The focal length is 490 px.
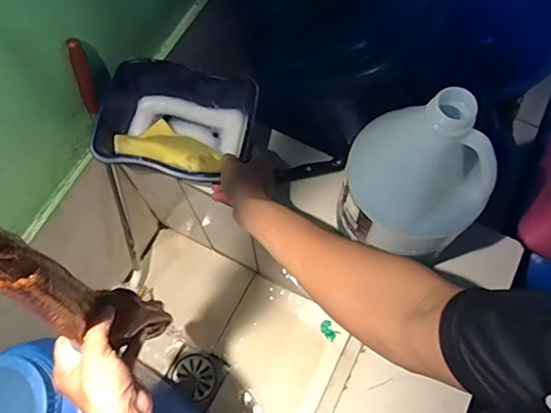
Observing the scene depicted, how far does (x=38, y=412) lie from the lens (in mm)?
534

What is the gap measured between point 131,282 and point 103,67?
1.439 ft

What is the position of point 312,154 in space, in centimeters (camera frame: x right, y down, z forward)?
(5.5, -7.6, 71.3)

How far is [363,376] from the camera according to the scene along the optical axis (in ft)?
1.978

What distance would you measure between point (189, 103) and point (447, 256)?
0.429 metres

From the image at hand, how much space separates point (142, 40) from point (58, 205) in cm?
28.4

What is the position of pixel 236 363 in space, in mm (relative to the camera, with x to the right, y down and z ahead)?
(-78, 310, 955)

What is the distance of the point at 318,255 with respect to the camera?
1.603 feet

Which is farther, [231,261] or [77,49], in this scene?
[231,261]

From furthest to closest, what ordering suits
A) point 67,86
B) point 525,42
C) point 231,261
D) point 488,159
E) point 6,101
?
point 231,261 → point 525,42 → point 67,86 → point 6,101 → point 488,159

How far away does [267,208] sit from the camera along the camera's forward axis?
538 mm

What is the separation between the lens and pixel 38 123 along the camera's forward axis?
25.04 inches

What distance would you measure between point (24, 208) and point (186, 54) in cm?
43.4

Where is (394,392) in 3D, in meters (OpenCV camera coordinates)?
(0.146, 0.228, 0.594)

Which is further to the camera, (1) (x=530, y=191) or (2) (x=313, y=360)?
(2) (x=313, y=360)

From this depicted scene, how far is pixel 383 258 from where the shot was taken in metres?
0.455

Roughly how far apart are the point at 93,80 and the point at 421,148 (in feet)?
1.470

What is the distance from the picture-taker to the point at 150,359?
37.48 inches

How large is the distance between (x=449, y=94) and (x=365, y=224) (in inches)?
6.76

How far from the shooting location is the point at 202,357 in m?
0.975

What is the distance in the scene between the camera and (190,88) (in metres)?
0.718

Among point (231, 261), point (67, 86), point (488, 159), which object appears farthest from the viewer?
point (231, 261)
